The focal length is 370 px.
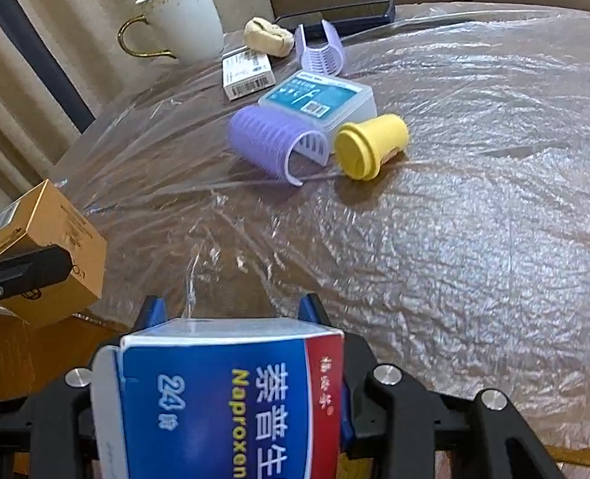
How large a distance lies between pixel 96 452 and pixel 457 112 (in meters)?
0.275

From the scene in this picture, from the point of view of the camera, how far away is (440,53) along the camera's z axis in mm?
291

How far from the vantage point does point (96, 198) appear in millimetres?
316

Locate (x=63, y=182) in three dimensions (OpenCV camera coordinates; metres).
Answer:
(-0.263, -0.063, 0.364)

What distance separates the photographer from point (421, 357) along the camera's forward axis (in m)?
0.155

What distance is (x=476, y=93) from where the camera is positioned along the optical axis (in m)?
0.246

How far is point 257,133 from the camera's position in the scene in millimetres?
242

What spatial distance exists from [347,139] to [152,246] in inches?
5.97

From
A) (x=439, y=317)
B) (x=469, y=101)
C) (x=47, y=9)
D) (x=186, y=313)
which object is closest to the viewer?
(x=439, y=317)

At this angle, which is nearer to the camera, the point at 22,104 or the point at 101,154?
the point at 101,154

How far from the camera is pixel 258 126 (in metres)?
0.244

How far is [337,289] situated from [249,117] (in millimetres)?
137

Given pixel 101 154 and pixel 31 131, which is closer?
pixel 101 154

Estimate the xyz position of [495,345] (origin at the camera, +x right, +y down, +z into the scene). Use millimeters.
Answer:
(90, 47, 144)

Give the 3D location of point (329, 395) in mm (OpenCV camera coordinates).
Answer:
(8, 33, 75)

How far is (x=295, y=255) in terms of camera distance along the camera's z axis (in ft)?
0.694

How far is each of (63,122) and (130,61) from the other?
35.9 centimetres

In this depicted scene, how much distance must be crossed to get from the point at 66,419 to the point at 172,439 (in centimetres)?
2.5

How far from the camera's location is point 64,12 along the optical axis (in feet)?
3.131

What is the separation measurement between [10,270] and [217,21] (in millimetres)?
427

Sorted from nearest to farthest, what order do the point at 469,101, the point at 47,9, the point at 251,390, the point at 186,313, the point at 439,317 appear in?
1. the point at 251,390
2. the point at 439,317
3. the point at 186,313
4. the point at 469,101
5. the point at 47,9

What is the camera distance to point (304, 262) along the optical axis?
20.6cm

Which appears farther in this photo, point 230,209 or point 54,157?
point 54,157
